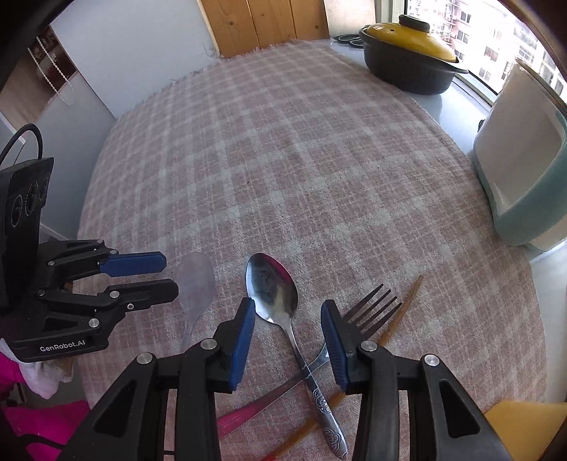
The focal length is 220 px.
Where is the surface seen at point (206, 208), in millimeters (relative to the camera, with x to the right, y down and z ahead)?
(-74, -35, 191)

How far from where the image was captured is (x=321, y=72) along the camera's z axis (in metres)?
0.259

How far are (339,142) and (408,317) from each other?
0.562ft

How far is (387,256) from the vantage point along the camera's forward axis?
0.150 m

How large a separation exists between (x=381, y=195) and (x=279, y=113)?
157mm

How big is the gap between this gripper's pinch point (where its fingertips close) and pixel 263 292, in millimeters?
28

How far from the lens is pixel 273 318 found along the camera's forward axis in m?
0.146

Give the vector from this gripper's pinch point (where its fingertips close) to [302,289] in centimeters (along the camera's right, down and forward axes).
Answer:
(1.1, -0.6, 2.3)

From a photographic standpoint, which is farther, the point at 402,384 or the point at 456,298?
the point at 456,298

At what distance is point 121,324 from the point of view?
16.3 centimetres

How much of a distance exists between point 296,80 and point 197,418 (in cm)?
36.6

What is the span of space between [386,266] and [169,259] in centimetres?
18.3

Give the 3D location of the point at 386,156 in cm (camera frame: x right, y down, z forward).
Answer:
(9.8, -8.7, 18.3)

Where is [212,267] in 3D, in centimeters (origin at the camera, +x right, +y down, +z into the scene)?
(-5.9, 1.7, 16.9)

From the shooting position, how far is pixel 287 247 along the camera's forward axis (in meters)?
0.165

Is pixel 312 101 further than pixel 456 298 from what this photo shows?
Yes

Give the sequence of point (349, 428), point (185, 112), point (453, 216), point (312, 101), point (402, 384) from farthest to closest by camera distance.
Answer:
point (185, 112), point (312, 101), point (453, 216), point (349, 428), point (402, 384)

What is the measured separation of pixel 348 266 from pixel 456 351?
0.115 meters

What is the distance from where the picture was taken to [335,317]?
0.320 feet

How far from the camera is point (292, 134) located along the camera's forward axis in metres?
0.209

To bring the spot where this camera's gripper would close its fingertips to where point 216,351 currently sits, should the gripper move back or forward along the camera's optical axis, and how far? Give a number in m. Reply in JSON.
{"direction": "back", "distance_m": 0.057}

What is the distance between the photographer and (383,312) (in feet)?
0.449

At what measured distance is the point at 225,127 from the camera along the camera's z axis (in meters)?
0.232

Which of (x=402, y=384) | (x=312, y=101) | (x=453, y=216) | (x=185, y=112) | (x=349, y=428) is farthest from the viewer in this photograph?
(x=185, y=112)

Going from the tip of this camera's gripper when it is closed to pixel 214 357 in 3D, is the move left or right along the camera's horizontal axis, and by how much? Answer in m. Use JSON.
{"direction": "left", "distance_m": 0.028}

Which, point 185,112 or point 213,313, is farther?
point 185,112

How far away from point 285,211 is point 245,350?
12.0 cm
